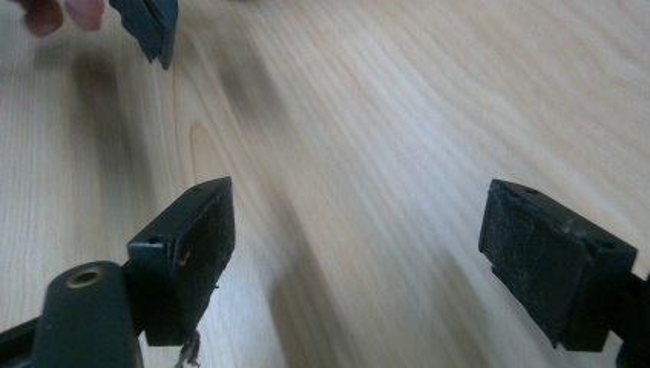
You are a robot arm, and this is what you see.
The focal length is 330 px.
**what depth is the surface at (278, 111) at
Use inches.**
6.2

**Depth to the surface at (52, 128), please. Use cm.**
16.7

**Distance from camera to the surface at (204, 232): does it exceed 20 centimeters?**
Nope

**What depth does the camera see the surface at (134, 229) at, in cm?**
13.4

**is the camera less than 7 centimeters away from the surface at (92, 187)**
Nope

